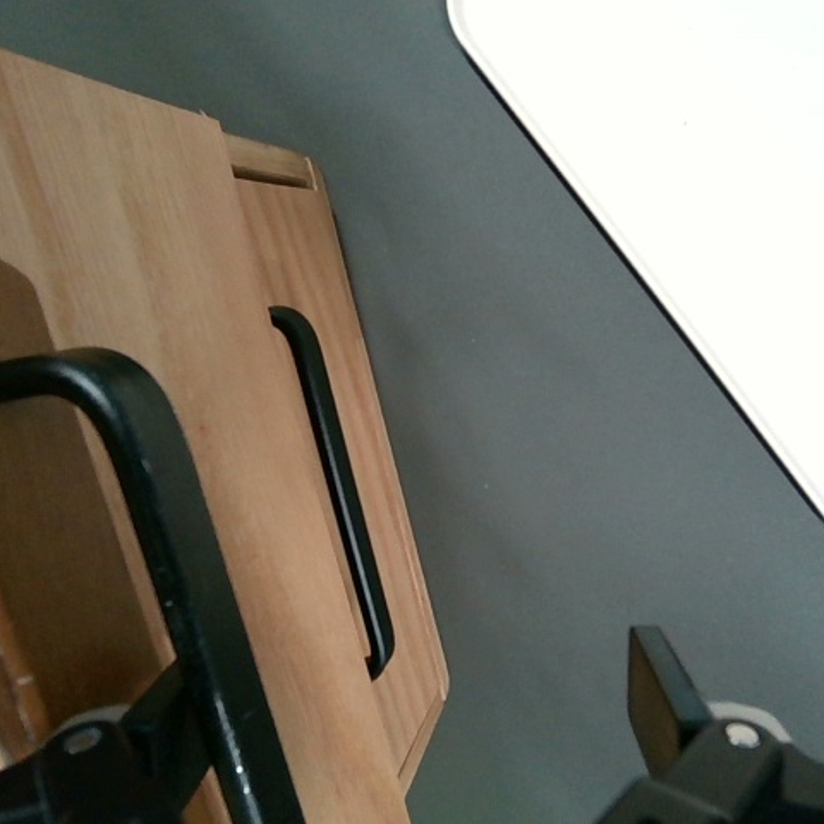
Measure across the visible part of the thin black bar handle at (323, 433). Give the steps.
Physical span ≈ 15.8 cm
Edges: (289, 308), (387, 662)
Span in the image = √((387 - 289)² + (662 - 308)²) = 367 px
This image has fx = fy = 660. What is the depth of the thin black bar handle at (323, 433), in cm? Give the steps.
Distance from the camera = focal length × physical span / span in the image = 660 × 15.8 / 367 = 28.4 cm
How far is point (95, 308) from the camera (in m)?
0.163
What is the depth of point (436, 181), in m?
0.362
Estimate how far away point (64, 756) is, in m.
0.095
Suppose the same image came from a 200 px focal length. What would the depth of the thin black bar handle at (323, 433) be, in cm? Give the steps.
Distance from the camera = focal length × physical span / span in the image = 200 × 15.8 / 367 = 8.6 cm
